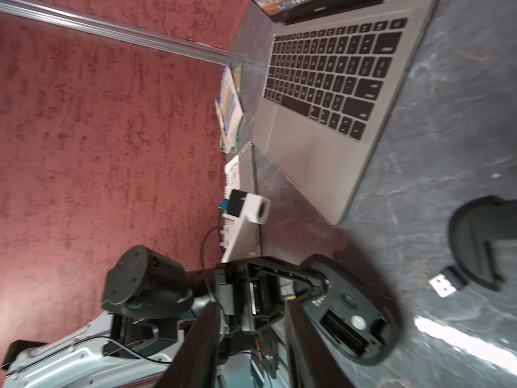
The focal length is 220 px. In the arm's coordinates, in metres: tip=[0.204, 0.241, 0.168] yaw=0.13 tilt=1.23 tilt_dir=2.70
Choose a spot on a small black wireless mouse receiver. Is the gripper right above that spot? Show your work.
Small black wireless mouse receiver: at (447, 285)
Spot straight below the gripper: (457, 273)
Error right in the image ≈ -0.006 m
Error up in the image ≈ -0.010 m
Image right, in the arm's axes = (cos(yaw), sin(yaw)) = (cos(0.13), sin(0.13)) = (0.992, 0.130)
Image up, in the arm's axes = (-sin(yaw), cos(yaw)) = (-0.130, 0.992)
Move = error right · image right + error up · image up = -0.006 · (0.992, 0.130) + (-0.010) · (-0.130, 0.992) = (-0.005, -0.011) m
Goal = tip + move = (0.204, 0.241) + (-0.005, -0.011) = (0.199, 0.230) m
Length of the move = √((-0.005)² + (-0.011)²) = 0.012 m
Lined up (within 0.02 m)? 0.012 < 0.02, so yes
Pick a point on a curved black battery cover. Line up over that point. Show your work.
Curved black battery cover: at (480, 242)
Spot straight below the gripper: (457, 273)
Error right in the image ≈ 0.016 m
Error up in the image ≈ 0.023 m
Image right, in the arm's axes = (cos(yaw), sin(yaw)) = (cos(0.13), sin(0.13)) = (0.992, 0.130)
Image up, in the arm's axes = (-sin(yaw), cos(yaw)) = (-0.130, 0.992)
Move = error right · image right + error up · image up = 0.016 · (0.992, 0.130) + 0.023 · (-0.130, 0.992) = (0.013, 0.025) m
Goal = tip + move = (0.204, 0.241) + (0.013, 0.025) = (0.217, 0.266) m
Length of the move = √(0.013² + 0.025²) = 0.028 m
Lined up before moving (within 0.02 m)? 0.028 ≥ 0.02, so no
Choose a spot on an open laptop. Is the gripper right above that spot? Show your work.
Open laptop: at (319, 151)
Spot straight below the gripper: (457, 273)
Error right in the image ≈ -0.134 m
Error up in the image ≈ 0.111 m
Image right, in the arm's axes = (cos(yaw), sin(yaw)) = (cos(0.13), sin(0.13)) = (0.992, 0.130)
Image up, in the arm's axes = (-sin(yaw), cos(yaw)) = (-0.130, 0.992)
Move = error right · image right + error up · image up = -0.134 · (0.992, 0.130) + 0.111 · (-0.130, 0.992) = (-0.147, 0.093) m
Goal = tip + move = (0.204, 0.241) + (-0.147, 0.093) = (0.057, 0.334) m
Length of the move = √((-0.147)² + 0.093²) = 0.174 m
Lined up (within 0.02 m)? 0.174 ≥ 0.02, so no
